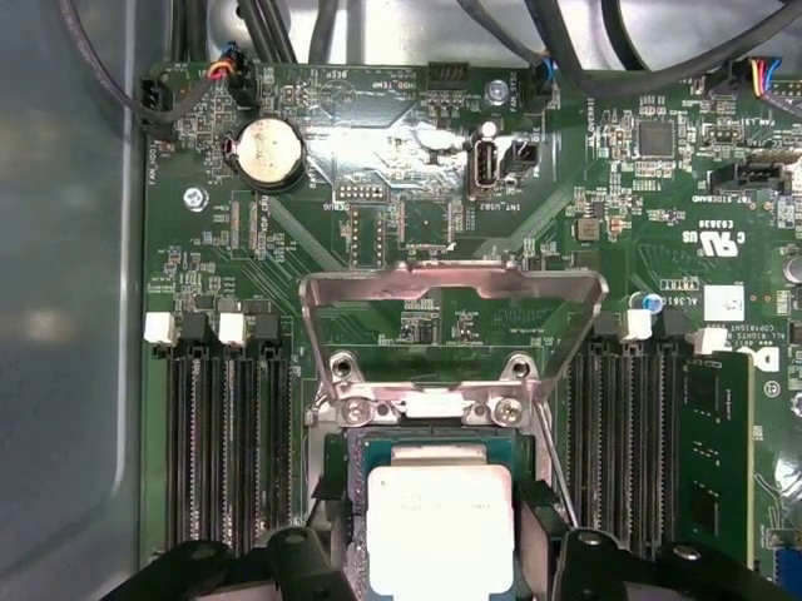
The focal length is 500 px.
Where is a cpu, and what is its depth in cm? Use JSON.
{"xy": [437, 532], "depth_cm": 13.5}
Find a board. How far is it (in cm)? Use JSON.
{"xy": [376, 189], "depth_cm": 15.8}
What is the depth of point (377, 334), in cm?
15.8
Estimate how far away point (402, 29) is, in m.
0.17
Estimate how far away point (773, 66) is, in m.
0.14
